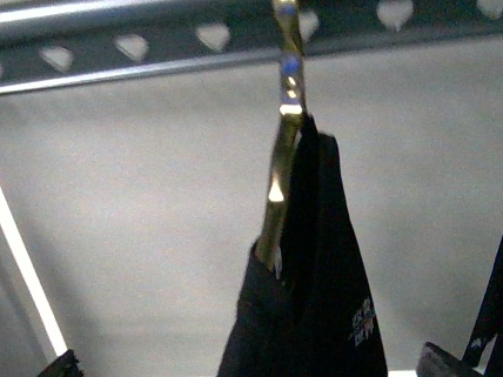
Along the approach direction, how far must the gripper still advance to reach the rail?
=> 254 mm
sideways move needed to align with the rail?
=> 62 mm left
